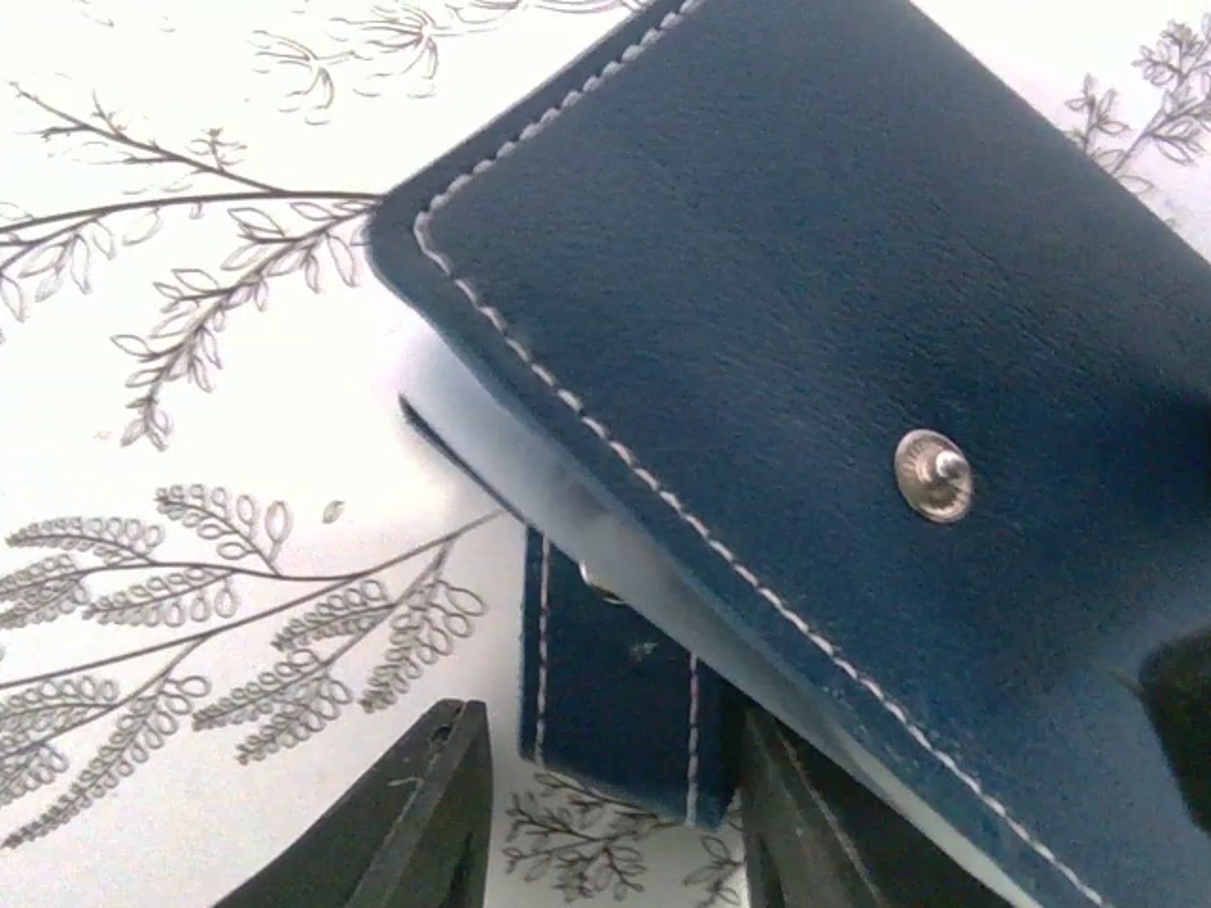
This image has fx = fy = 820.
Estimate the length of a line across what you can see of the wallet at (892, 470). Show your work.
Physical span ≈ 7.2 cm
Edges: (719, 673), (1128, 196)
Span in pixels = √((1128 - 719)² + (673 - 196)²) = 628 px
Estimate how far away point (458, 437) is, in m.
0.10
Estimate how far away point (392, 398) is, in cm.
10.3
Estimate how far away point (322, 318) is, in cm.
10.4
